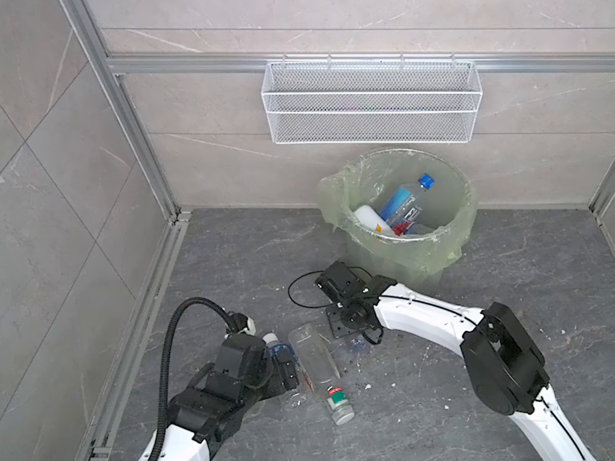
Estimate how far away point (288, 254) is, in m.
1.134
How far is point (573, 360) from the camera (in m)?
0.952
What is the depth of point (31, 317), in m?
0.757
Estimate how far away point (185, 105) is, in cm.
102.2
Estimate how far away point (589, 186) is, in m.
1.220
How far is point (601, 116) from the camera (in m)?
1.044
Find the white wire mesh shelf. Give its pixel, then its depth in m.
(302, 108), 0.952 m
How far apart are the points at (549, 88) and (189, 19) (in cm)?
76.9
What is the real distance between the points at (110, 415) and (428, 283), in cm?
70.2
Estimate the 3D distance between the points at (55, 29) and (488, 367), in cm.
94.3
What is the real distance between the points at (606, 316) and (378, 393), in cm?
55.7
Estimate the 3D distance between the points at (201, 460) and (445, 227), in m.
0.520
